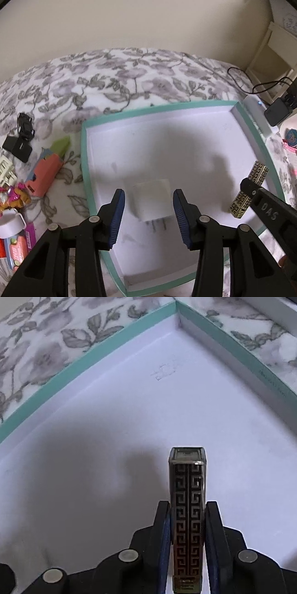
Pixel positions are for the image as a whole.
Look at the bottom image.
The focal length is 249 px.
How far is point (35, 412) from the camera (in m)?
0.189
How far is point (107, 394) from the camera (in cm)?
19.8
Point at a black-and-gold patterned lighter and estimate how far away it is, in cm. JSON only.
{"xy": [187, 505], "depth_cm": 10.6}
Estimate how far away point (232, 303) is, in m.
0.221
